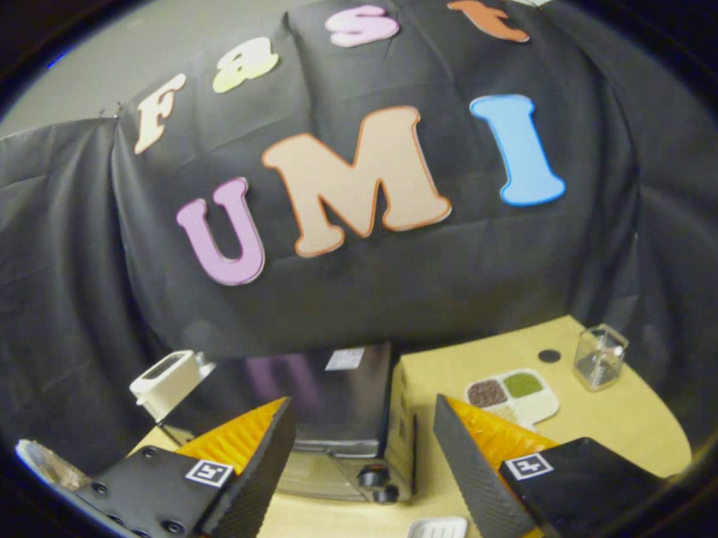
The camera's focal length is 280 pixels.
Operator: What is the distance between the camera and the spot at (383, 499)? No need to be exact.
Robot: Somewhere near 204 mm.
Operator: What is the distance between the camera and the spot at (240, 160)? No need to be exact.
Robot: Somewhere near 625 mm.
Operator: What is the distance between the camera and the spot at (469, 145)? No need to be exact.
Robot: Somewhere near 521 mm.
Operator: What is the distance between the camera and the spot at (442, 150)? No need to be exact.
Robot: Somewhere near 536 mm.
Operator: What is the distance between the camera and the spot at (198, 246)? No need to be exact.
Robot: Somewhere near 733 mm.
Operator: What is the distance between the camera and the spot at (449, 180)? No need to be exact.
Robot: Somewhere near 555 mm.
